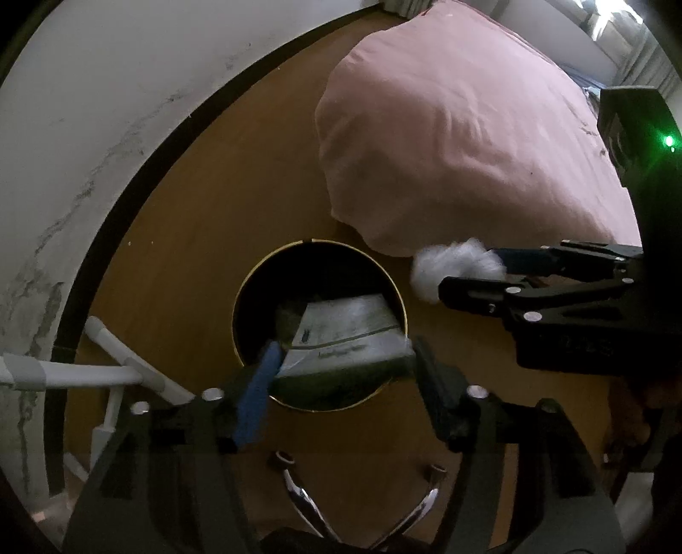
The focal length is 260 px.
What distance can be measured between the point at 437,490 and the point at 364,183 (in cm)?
68.7

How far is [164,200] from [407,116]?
2.235ft

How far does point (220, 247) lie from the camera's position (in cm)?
59.1

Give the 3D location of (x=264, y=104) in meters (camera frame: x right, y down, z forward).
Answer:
(-0.283, -0.631, 0.777)

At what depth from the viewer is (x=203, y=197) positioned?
62.7 cm

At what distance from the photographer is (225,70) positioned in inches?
25.00

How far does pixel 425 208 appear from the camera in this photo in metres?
0.325

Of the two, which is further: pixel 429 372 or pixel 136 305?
pixel 136 305

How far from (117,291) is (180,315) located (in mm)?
229

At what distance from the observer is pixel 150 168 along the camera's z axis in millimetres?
565

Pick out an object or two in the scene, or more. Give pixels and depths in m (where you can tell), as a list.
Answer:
- bin [252, 281]: 0.337 m
- printed box [341, 336]

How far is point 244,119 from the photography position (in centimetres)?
74.0

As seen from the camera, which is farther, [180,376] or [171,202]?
[171,202]

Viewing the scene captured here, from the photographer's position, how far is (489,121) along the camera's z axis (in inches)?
11.09

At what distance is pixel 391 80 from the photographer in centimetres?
26.2

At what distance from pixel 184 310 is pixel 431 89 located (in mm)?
644

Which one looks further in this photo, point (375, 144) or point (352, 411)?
point (352, 411)

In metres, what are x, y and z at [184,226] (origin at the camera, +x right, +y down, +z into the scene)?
(-0.414, -0.133, 0.594)
